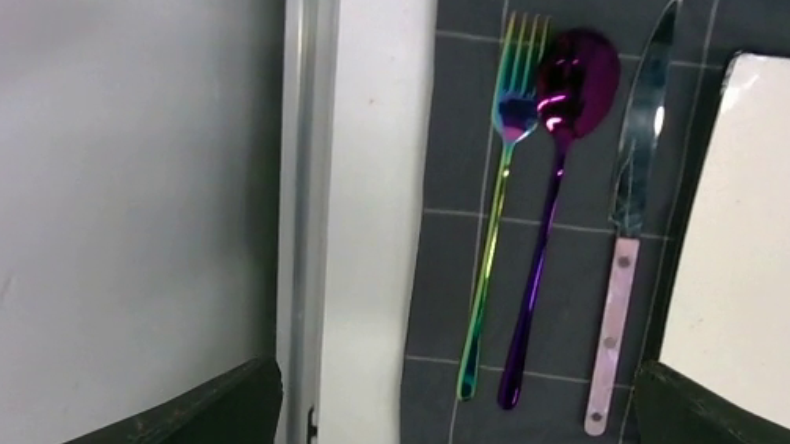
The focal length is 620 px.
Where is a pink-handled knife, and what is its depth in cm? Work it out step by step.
Location: (643, 115)
Edges: (591, 435), (659, 15)
Span in the image = sqrt((659 - 591)^2 + (435 - 15)^2) = 425 px
Real span ≈ 22.5 cm
Distance from the camera = focal length * real span / span in the image = 620 * 22.5 / 425 = 32.8 cm
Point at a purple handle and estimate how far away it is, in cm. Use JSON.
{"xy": [511, 386], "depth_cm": 35.9}
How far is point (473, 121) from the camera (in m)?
0.318
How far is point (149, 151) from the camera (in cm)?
33.3
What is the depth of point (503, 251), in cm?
33.6
